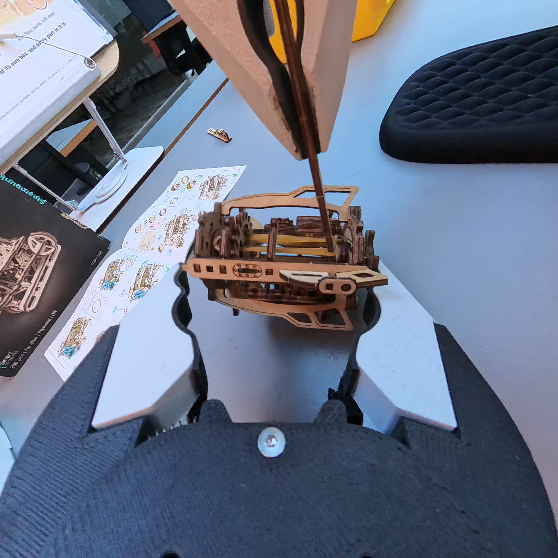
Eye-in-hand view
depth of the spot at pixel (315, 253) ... 5 inches
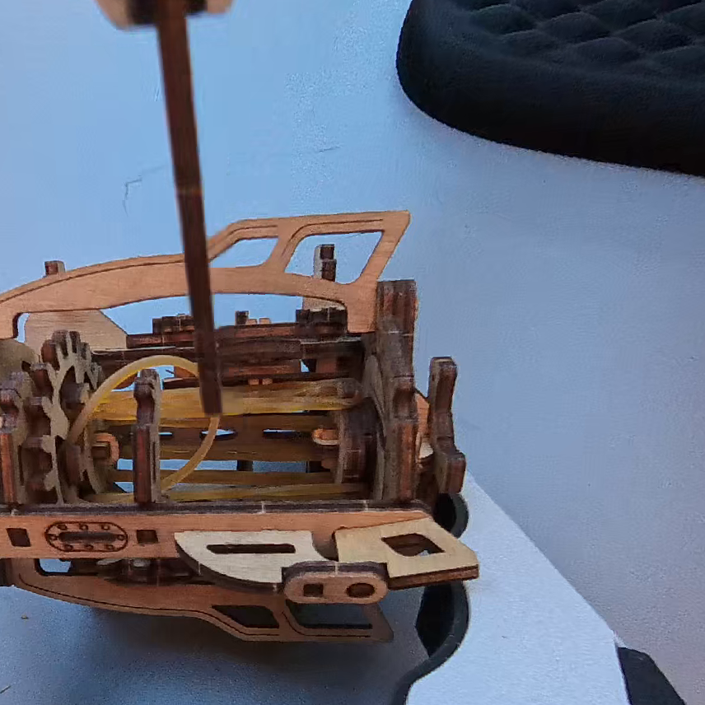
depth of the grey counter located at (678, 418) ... 8 inches
